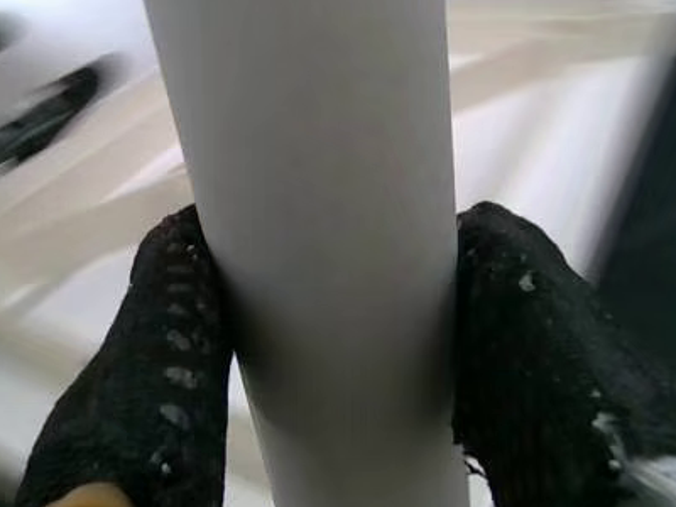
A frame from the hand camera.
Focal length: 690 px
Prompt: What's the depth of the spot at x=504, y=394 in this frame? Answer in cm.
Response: 7.2 centimetres

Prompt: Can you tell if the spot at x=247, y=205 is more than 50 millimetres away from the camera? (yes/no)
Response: Yes

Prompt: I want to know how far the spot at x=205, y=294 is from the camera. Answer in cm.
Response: 7.7 centimetres

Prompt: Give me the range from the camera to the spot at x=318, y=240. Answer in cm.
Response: 7.2 centimetres

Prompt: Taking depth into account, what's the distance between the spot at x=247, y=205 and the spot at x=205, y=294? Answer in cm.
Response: 1.3 centimetres

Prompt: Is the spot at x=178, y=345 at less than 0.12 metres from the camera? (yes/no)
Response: Yes

